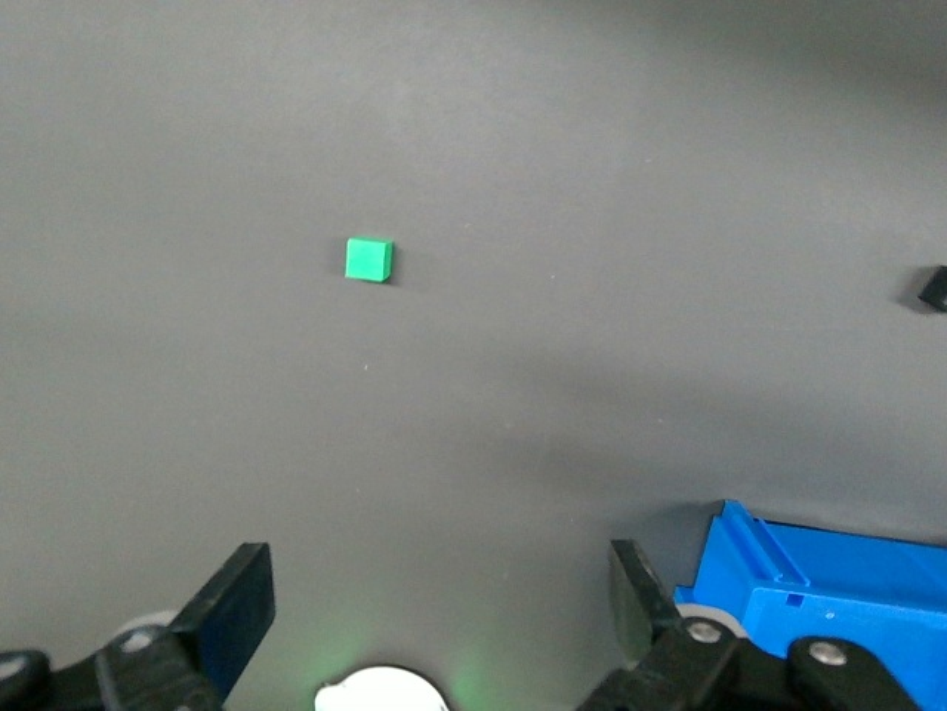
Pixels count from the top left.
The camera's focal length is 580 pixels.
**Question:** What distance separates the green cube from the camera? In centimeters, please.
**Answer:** 53.2

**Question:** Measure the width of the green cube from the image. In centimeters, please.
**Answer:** 4.3

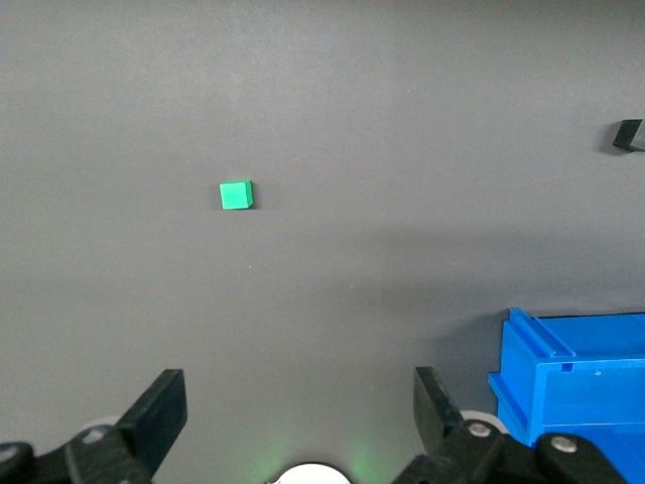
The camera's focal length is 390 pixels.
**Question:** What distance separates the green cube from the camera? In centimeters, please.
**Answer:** 53.7

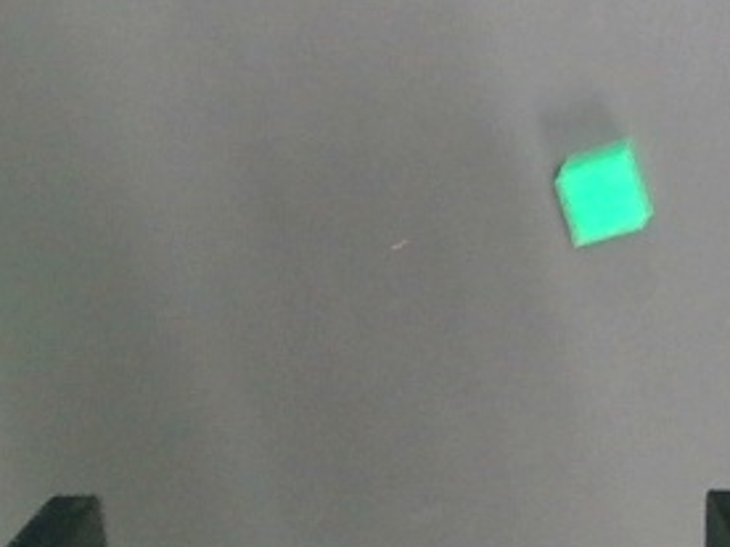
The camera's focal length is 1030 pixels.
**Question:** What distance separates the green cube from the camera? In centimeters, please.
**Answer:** 49.2

